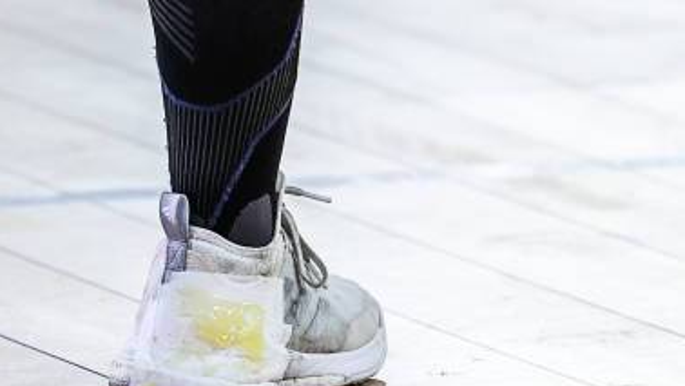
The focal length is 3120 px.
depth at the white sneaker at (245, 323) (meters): 2.05
